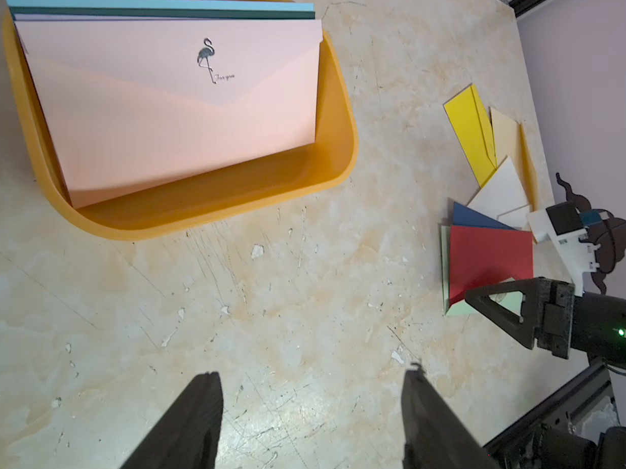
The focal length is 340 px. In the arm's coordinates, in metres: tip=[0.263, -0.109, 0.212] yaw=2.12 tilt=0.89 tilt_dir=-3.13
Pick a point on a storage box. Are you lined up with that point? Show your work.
Storage box: at (182, 219)
Going straight down, the gripper lands at: (162, 332)
Error right in the image ~ -0.007 m (measured parallel to the ground, though from here the point appears right of the landing spot)
Error up in the image ~ 0.071 m
Image right, in the arm's axes = (cos(yaw), sin(yaw)) = (cos(2.12), sin(2.12)) = (-0.522, 0.853)
Image up, in the arm's axes = (-sin(yaw), cos(yaw)) = (-0.853, -0.522)
Move = error right * image right + error up * image up = -0.007 * (-0.522, 0.853) + 0.071 * (-0.853, -0.522) = (-0.057, -0.043) m
New position = tip + move = (0.263, -0.109) + (-0.057, -0.043) = (0.206, -0.152) m
Distance to move = sqrt((-0.057)**2 + (-0.043)**2) = 0.071 m
Lined up (within 0.02 m)? 0.071 >= 0.02, so no
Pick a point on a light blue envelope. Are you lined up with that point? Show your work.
Light blue envelope: at (156, 3)
Going straight down, the gripper lands at: (162, 332)
Error right in the image ~ -0.040 m
Error up in the image ~ 0.201 m
Image right, in the arm's axes = (cos(yaw), sin(yaw)) = (cos(2.12), sin(2.12)) = (-0.522, 0.853)
Image up, in the arm's axes = (-sin(yaw), cos(yaw)) = (-0.853, -0.522)
Move = error right * image right + error up * image up = -0.040 * (-0.522, 0.853) + 0.201 * (-0.853, -0.522) = (-0.151, -0.139) m
New position = tip + move = (0.263, -0.109) + (-0.151, -0.139) = (0.112, -0.248) m
Distance to move = sqrt((-0.151)**2 + (-0.139)**2) = 0.205 m
Lined up (within 0.02 m)? 0.205 >= 0.02, so no
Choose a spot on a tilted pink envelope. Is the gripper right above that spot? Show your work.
Tilted pink envelope: at (172, 119)
Going straight down, the gripper lands at: (162, 332)
Error right in the image ~ -0.016 m (measured parallel to the ground, though from here the point appears right of the landing spot)
Error up in the image ~ 0.145 m
Image right, in the arm's axes = (cos(yaw), sin(yaw)) = (cos(2.12), sin(2.12)) = (-0.522, 0.853)
Image up, in the arm's axes = (-sin(yaw), cos(yaw)) = (-0.853, -0.522)
Move = error right * image right + error up * image up = -0.016 * (-0.522, 0.853) + 0.145 * (-0.853, -0.522) = (-0.115, -0.089) m
New position = tip + move = (0.263, -0.109) + (-0.115, -0.089) = (0.148, -0.198) m
Distance to move = sqrt((-0.115)**2 + (-0.089)**2) = 0.145 m
Lined up (within 0.02 m)? 0.145 >= 0.02, so no
